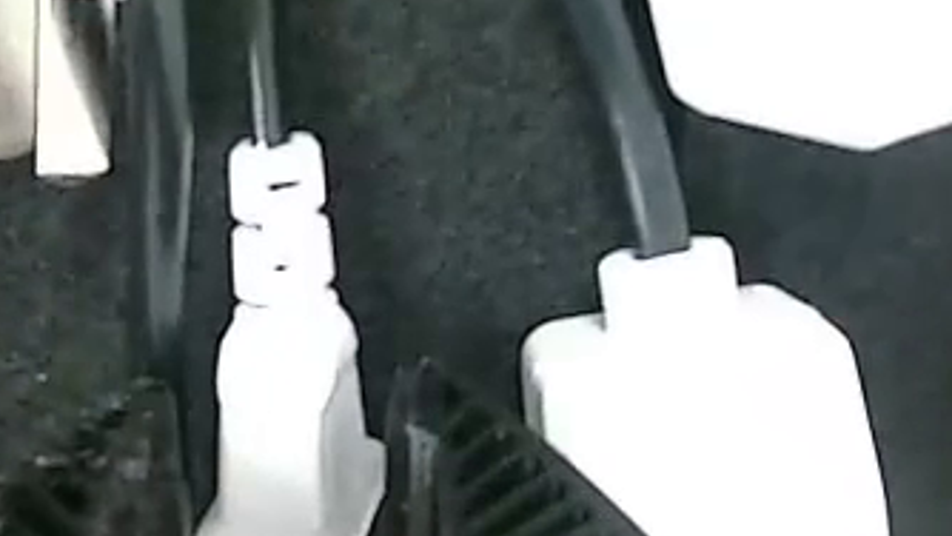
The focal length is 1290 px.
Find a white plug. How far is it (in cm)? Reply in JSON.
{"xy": [286, 526], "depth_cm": 11.9}
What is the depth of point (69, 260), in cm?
12.7
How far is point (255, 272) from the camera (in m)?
0.117
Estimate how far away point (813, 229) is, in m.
0.127
